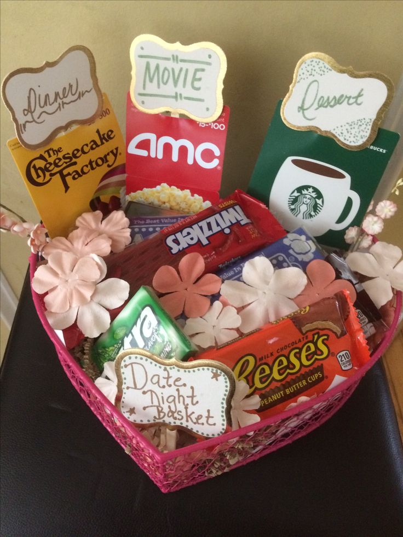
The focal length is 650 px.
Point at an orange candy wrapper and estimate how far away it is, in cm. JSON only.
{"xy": [297, 353], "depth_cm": 51.0}
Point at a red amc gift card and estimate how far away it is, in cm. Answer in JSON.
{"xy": [174, 151], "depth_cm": 58.7}
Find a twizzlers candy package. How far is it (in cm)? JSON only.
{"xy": [200, 237], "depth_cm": 58.3}
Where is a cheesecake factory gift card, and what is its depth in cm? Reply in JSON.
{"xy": [73, 169], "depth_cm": 56.5}
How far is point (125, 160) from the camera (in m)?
0.60
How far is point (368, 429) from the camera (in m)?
0.59
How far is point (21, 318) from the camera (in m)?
0.66
